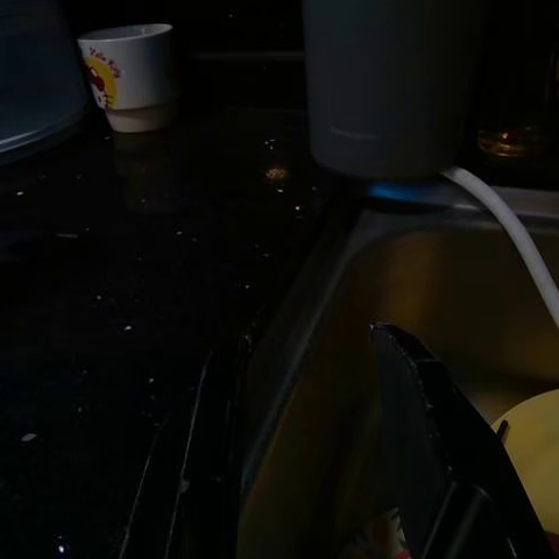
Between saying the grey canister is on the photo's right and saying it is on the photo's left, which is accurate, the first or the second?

The first.

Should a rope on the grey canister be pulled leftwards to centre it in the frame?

Yes.

